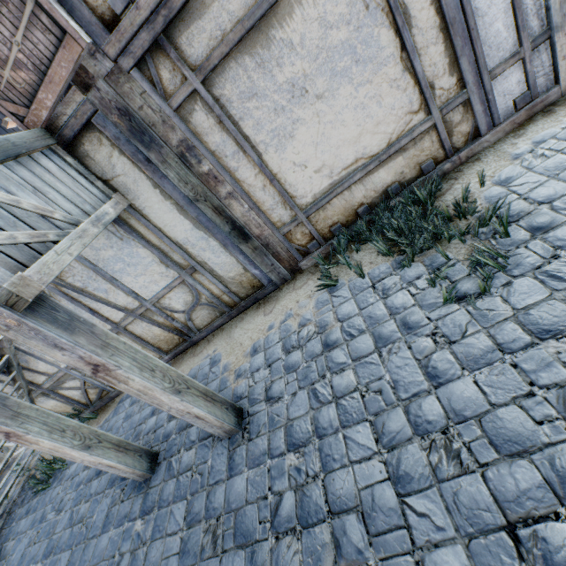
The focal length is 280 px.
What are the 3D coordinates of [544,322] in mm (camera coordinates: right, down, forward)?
(1687, 254, 1827)

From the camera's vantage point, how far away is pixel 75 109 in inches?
107

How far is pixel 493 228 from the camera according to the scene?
2506mm

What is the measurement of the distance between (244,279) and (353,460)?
265 centimetres

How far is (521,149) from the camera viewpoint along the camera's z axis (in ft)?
9.51

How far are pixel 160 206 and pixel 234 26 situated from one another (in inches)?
75.1

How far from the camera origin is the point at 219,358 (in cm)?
398

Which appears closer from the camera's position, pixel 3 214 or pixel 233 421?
pixel 3 214

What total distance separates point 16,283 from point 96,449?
213 cm

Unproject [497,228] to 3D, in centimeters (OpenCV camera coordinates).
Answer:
(177, -45, 234)

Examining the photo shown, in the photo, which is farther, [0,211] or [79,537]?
[79,537]

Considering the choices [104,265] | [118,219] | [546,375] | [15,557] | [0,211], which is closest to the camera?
[546,375]

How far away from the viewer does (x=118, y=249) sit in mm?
3645

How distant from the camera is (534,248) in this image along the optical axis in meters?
2.17

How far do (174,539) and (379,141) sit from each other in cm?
445

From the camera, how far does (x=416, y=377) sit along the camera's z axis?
6.93ft

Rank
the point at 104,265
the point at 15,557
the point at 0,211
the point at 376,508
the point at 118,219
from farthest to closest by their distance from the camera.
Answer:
1. the point at 15,557
2. the point at 104,265
3. the point at 118,219
4. the point at 0,211
5. the point at 376,508

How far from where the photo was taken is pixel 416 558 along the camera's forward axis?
1.52 metres

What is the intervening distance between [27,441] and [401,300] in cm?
377

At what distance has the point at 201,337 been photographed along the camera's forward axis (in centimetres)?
461

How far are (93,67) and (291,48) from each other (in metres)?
1.83

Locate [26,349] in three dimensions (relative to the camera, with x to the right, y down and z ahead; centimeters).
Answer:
(-408, 106, 451)

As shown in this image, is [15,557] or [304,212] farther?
[15,557]
